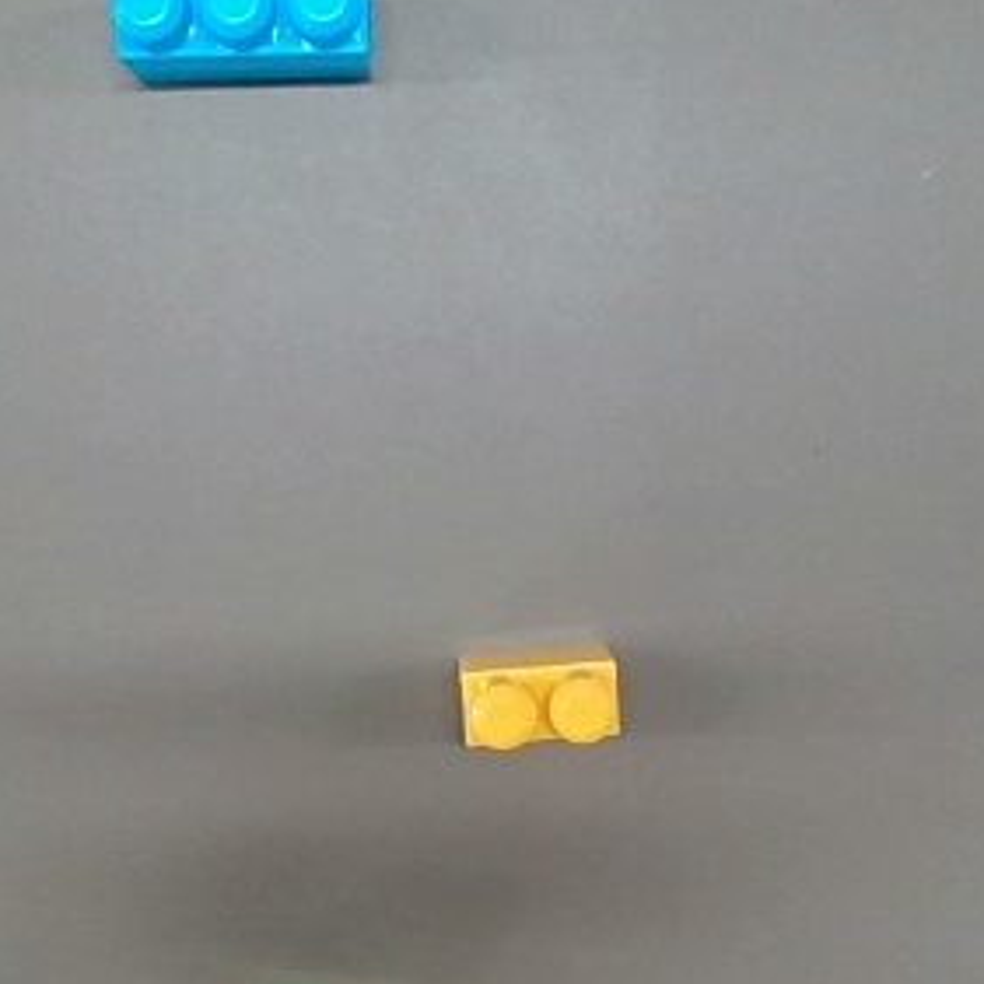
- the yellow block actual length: 2.4 inches
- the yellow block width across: 1.4 inches
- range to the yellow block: 21.1 inches
